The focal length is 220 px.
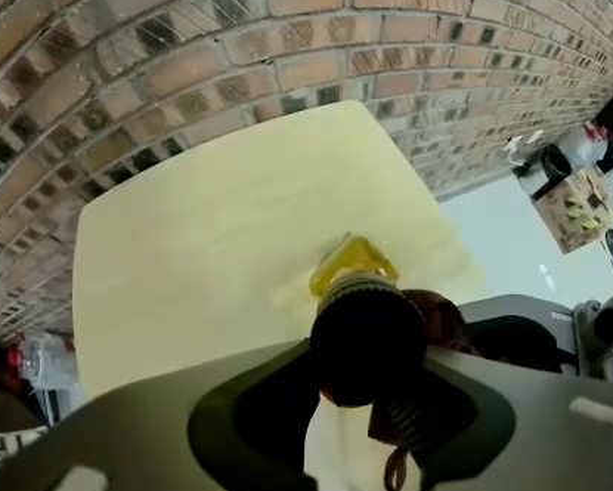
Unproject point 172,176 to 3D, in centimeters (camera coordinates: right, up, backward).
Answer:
(-23.5, 11.4, -35.9)

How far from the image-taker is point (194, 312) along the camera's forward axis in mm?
275

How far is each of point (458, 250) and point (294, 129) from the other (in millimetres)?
327

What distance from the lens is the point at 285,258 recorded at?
284 mm

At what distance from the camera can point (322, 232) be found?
0.288m

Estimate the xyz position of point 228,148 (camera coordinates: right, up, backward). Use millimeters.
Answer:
(-138, 164, -364)

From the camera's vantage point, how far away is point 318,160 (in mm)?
332

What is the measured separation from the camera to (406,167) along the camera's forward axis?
1.016 feet

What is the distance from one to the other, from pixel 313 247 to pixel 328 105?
0.287 m

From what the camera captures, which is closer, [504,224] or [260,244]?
[260,244]

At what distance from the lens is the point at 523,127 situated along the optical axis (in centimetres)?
62.3

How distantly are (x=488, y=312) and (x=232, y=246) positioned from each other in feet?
0.942

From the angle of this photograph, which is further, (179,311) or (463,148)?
(463,148)

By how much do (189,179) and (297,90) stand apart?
0.777 feet

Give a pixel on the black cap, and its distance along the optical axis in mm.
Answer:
(367, 327), 71 mm

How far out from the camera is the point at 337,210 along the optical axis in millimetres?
297

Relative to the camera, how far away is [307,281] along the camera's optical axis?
0.270m

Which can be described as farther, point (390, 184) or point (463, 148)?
point (463, 148)
